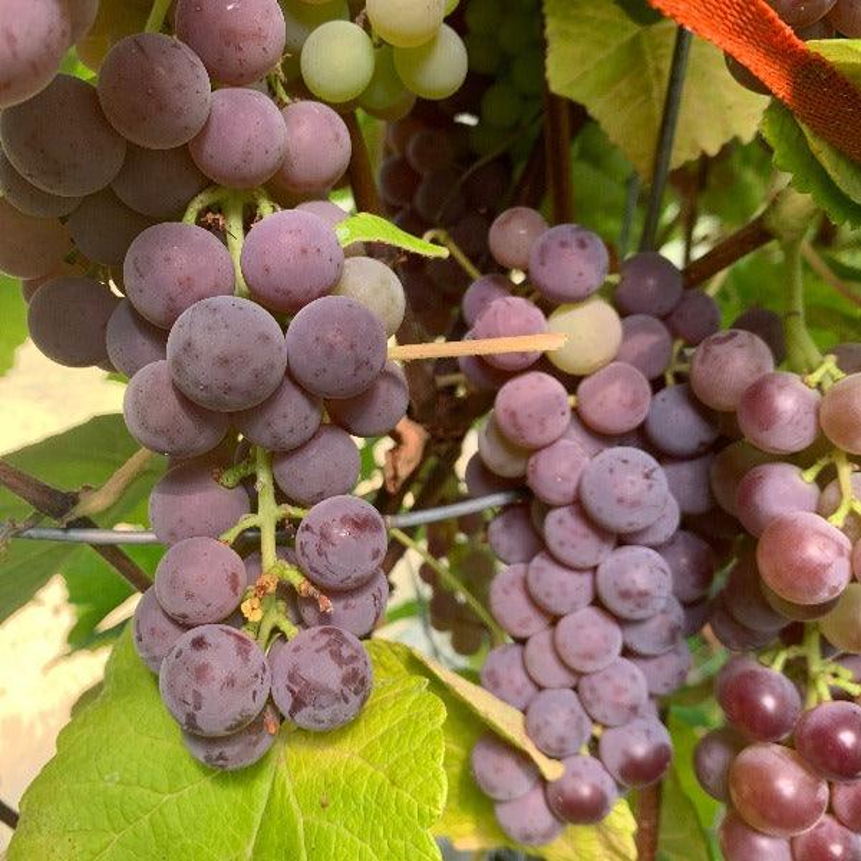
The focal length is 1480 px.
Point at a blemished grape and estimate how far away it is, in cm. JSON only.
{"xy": [227, 353], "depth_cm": 22.1}
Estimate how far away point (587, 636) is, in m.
0.30
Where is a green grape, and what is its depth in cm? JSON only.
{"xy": [337, 60], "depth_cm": 25.3}
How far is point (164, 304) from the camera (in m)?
0.23
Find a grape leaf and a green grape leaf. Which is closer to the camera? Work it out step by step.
Grape leaf: at (475, 805), depth ~ 33.1 cm
Green grape leaf: at (246, 808), depth ~ 26.4 cm
Compare the depths: 26.4 < 33.1
Closer: green grape leaf
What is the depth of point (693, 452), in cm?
29.6
